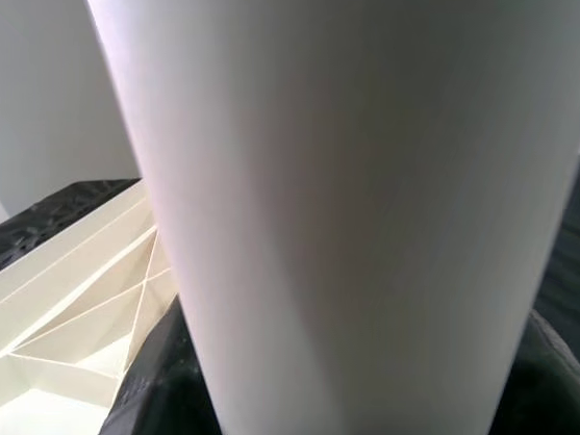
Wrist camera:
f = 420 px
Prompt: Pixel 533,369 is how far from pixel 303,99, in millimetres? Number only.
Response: 51

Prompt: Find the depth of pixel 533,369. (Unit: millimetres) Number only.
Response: 60

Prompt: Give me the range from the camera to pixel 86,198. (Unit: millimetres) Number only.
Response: 787

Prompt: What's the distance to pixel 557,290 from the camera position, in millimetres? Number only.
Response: 297

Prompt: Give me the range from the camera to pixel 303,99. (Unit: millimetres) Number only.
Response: 44

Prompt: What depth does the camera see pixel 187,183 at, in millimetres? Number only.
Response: 52

